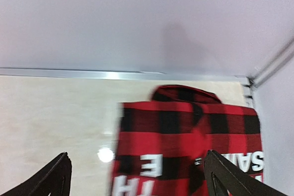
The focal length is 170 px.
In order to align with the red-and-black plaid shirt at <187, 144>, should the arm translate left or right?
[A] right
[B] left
A
